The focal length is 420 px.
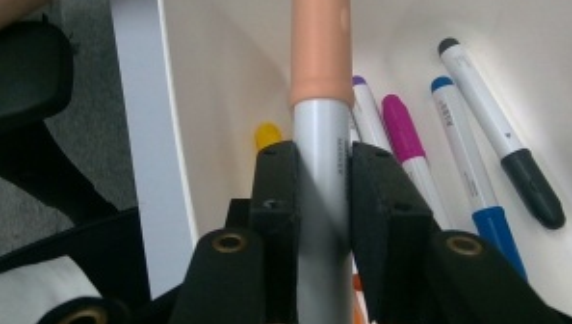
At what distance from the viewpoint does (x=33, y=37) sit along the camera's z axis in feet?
1.04

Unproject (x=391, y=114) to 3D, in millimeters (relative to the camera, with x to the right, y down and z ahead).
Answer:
(67, -30, 263)

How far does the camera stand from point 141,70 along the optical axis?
328 millimetres

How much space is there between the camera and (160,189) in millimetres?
292

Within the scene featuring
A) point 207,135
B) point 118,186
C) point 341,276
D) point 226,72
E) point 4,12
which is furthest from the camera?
point 118,186

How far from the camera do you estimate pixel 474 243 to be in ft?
0.23

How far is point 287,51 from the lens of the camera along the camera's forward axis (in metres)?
0.27

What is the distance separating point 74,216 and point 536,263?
1.718 ft

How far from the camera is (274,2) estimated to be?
229 mm

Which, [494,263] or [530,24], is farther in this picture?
[530,24]

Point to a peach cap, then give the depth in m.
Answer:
(320, 37), 0.103 m

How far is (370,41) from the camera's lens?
278 mm

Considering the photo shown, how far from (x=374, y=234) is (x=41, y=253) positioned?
1.737ft

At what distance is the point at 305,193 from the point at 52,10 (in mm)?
1493

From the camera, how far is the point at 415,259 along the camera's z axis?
0.07m

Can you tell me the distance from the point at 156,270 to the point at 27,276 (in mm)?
185

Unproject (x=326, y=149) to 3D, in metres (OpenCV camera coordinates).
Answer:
(0.009, -0.003, 0.094)

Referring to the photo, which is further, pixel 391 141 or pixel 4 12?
pixel 4 12
